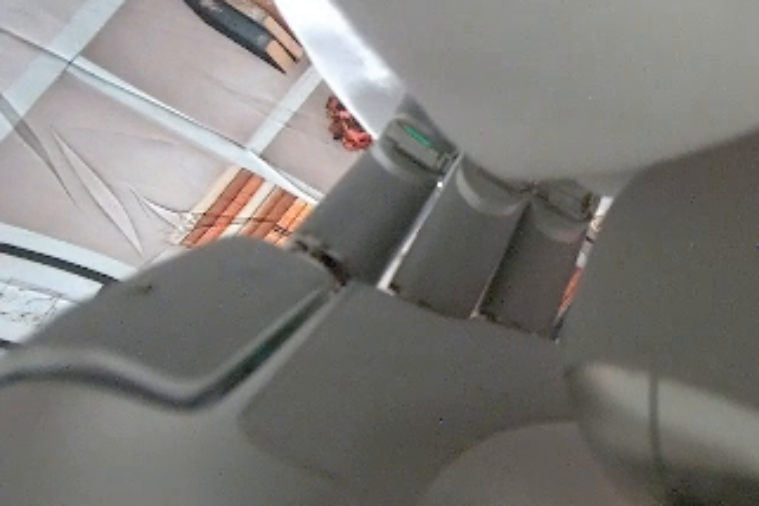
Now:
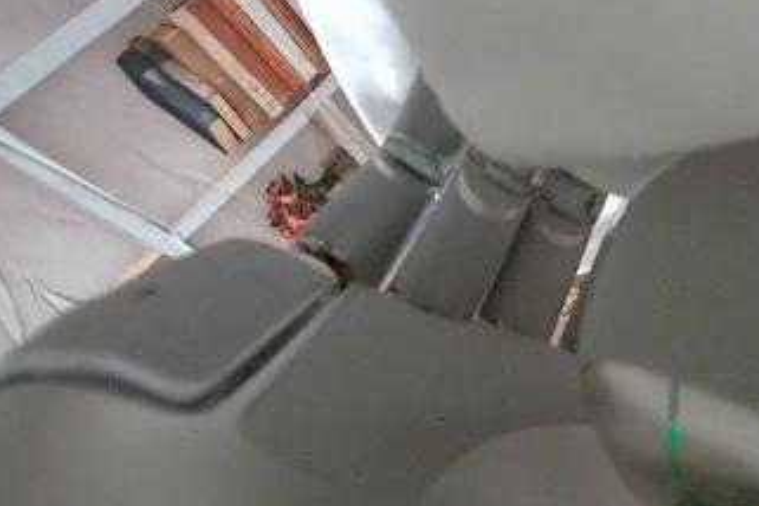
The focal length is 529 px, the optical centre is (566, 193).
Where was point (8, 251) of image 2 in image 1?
[114, 170]
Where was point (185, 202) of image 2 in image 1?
[255, 120]
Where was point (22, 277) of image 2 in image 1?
[129, 191]
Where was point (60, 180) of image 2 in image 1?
[145, 106]
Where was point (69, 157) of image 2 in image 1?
[149, 84]
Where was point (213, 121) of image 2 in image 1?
[269, 42]
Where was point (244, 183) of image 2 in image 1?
[304, 100]
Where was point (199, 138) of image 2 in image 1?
[258, 59]
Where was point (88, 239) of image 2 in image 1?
[177, 157]
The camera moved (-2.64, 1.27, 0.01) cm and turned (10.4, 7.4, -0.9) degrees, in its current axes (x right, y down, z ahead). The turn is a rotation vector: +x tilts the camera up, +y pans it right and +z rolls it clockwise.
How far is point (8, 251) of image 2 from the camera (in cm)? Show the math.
Same point in image 1: (114, 170)
Lens distortion: small
With the camera's turn undone = (114, 170) rotated by (-10.4, -7.4, 0.9) degrees = (-24, 261)
Disparity in x = -24 - 8 = -32 px
Pixels from centre = -24 - 566 = -590 px
Depth = (focal length * move right - pixels from centre * move ahead) / disparity = (529 * (-2.64) - (-590) * 0.01) / (-32) = (-1396.56 - (-5.9)) / (-32) = -1390.66 / (-32) = 43.5 cm
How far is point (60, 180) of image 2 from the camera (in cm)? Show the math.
Same point in image 1: (145, 106)
Lens distortion: small
With the camera's turn undone = (145, 106) rotated by (-10.4, -7.4, 0.9) degrees = (29, 190)
Disparity in x = 29 - 60 = -31 px
Pixels from centre = 29 - 566 = -537 px
Depth = (focal length * move right - pixels from centre * move ahead) / disparity = (529 * (-2.64) - (-537) * 0.01) / (-31) = (-1396.56 - (-5.37)) / (-31) = -1391.19 / (-31) = 44.9 cm
